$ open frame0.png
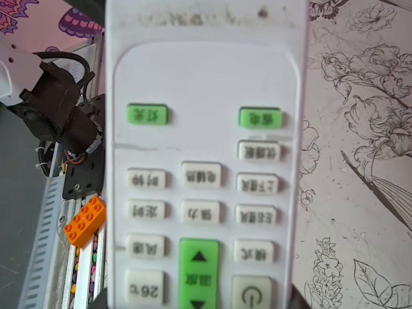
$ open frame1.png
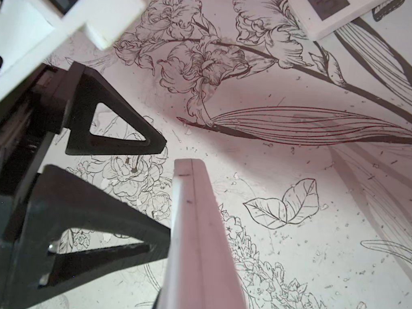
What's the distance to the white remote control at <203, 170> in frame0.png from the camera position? ~7.5 cm.
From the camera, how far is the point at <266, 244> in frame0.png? ~7.8 cm.
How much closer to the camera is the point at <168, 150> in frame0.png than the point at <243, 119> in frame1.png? 20.6 cm.
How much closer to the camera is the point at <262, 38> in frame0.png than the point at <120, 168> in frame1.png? 25.1 cm.
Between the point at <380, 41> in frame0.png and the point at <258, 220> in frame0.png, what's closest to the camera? The point at <258, 220> in frame0.png.
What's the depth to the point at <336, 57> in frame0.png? ~40.7 cm.
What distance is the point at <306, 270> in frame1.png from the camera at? ~23.1 cm.
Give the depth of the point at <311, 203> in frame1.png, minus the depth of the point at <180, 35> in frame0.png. 16.9 cm.
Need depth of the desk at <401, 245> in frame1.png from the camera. ~21.2 cm.
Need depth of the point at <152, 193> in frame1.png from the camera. ~30.0 cm.
